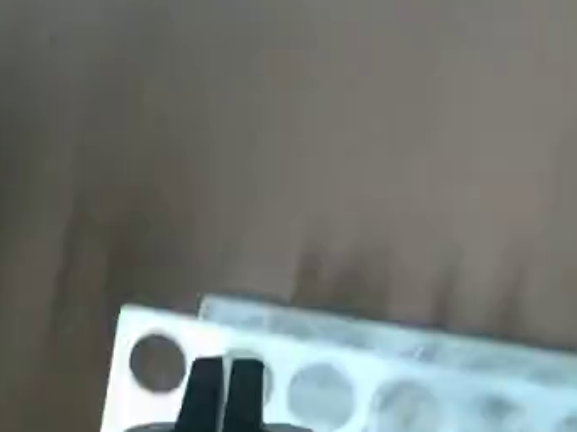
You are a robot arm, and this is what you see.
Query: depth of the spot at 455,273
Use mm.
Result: 313 mm
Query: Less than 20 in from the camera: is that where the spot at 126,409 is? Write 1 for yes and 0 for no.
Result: 1
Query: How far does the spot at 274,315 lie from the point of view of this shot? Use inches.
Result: 12.9 in
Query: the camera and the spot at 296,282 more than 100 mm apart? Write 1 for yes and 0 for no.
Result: 1
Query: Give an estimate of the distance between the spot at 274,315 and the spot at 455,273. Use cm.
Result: 8.9 cm
